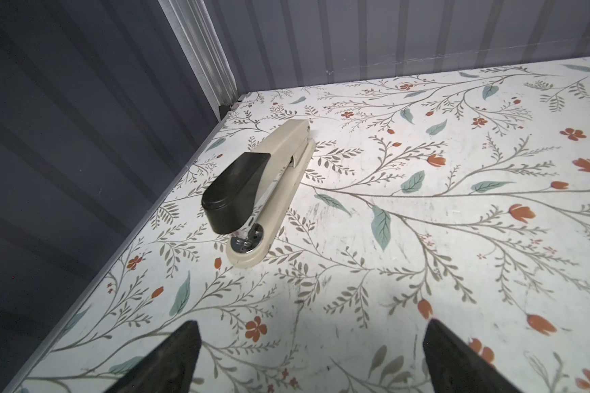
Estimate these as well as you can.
Would a 62 millimeters advance of the TCP along its approach vector fall short of the black strip at (47, 170)?
Yes

How far laterally do the gripper fingers have to travel to be aligned with the black strip at (47, 170)? Use a full sentence.
The lateral shift required before the jaws line up with the black strip at (47, 170) is 260 millimeters left.

